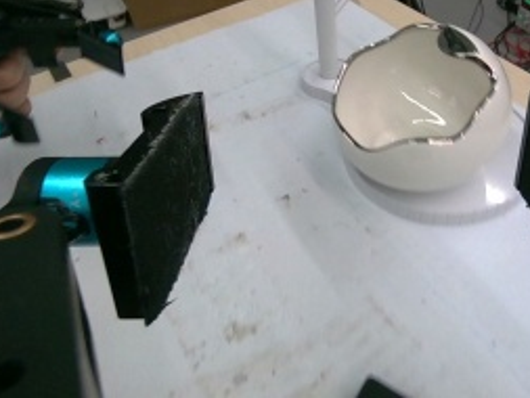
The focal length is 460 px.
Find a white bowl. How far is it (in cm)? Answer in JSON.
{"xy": [422, 91], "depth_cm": 39.2}
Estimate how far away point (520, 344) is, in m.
0.28
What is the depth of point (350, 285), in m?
0.32
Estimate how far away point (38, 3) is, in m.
0.33
